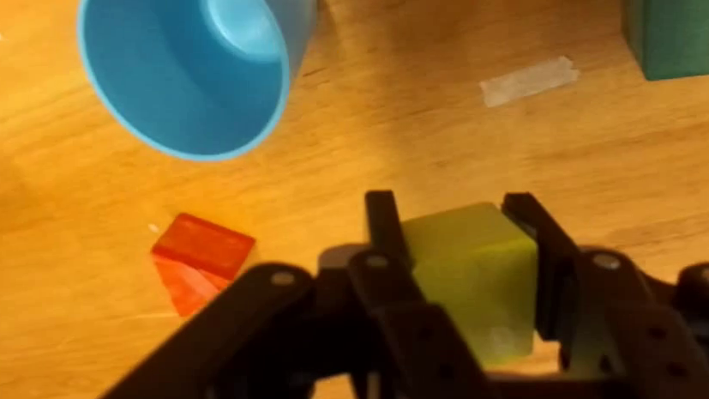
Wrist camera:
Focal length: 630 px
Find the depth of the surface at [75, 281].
439 mm

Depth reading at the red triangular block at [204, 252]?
376 mm

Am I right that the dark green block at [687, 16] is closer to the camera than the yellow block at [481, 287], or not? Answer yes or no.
no

